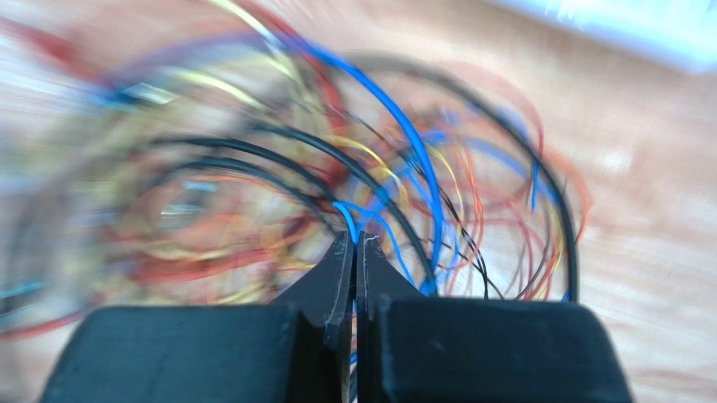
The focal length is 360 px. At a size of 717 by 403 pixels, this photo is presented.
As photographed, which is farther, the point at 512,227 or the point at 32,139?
the point at 32,139

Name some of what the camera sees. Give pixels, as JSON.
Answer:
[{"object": "thin blue wire", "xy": [347, 216]}]

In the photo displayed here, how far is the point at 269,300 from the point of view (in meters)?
0.259

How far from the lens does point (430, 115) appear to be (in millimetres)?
262

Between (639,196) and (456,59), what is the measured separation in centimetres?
16.1

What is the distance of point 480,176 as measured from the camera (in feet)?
0.847

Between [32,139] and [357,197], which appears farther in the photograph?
[32,139]

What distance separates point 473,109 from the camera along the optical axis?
26.0 centimetres

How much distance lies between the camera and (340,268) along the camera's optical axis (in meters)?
0.101

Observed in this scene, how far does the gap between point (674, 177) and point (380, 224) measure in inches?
8.14

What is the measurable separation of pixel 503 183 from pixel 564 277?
0.078 m

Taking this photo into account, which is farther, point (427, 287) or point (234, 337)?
point (427, 287)

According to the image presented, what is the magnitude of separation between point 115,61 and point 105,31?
0.027 m

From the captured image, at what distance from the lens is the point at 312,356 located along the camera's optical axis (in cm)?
4.7

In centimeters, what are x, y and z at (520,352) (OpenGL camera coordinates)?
(1.4, -1.3, -3.1)

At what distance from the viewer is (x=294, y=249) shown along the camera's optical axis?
10.31 inches

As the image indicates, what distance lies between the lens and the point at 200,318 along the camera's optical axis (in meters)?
0.034

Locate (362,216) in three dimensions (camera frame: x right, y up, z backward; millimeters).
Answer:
(6, -11, -257)
